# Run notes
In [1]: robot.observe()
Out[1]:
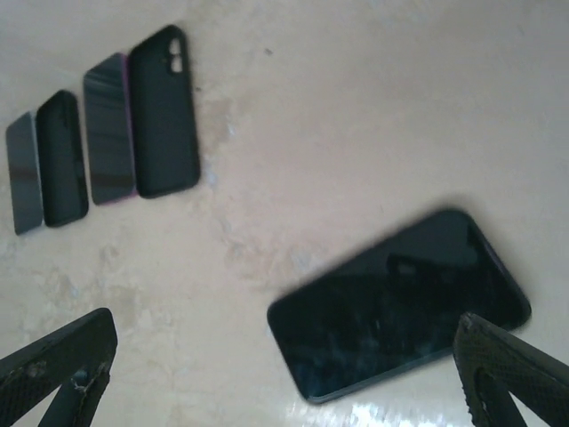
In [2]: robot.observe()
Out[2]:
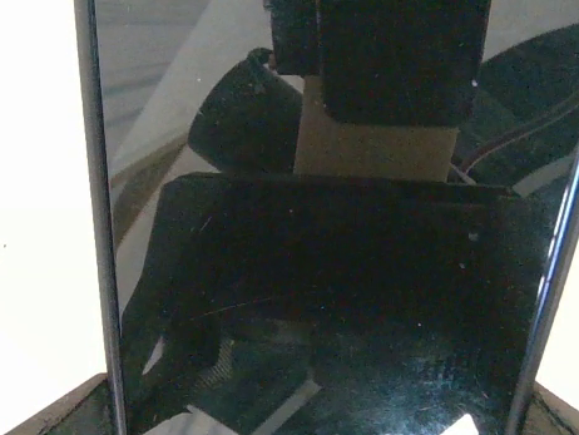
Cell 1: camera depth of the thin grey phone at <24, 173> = 42.9 centimeters
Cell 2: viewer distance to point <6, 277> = 10.0 centimeters
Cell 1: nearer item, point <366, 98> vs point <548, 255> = point <548, 255>
